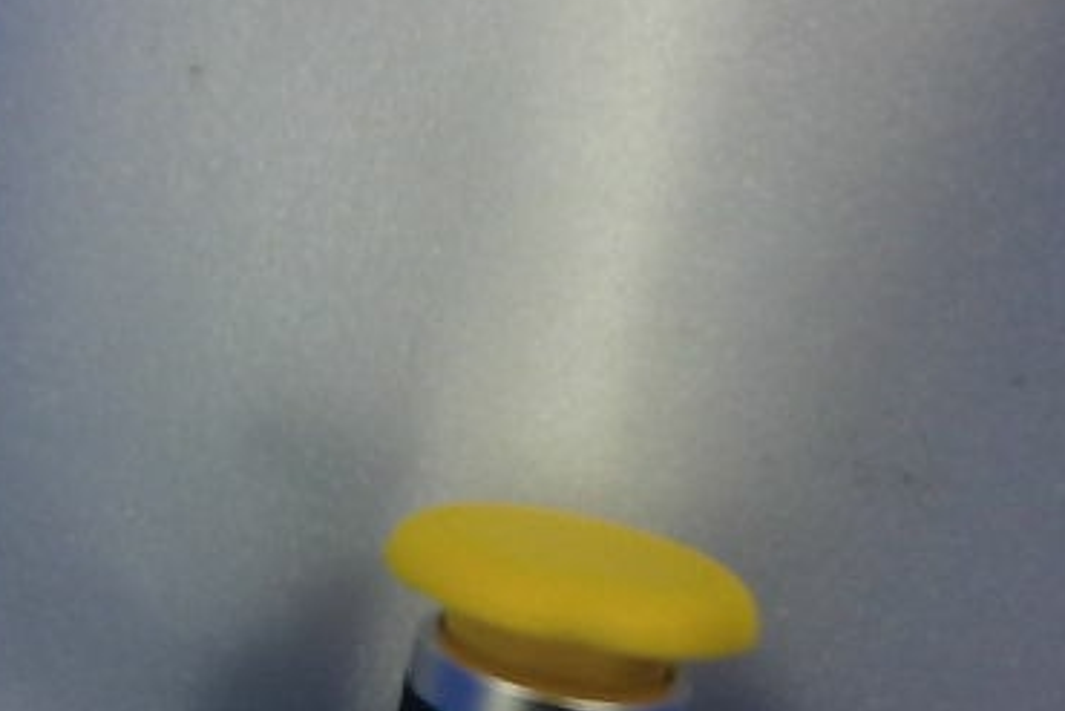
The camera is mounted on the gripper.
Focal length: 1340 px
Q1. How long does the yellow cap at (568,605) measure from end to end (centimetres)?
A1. 4.4 cm.

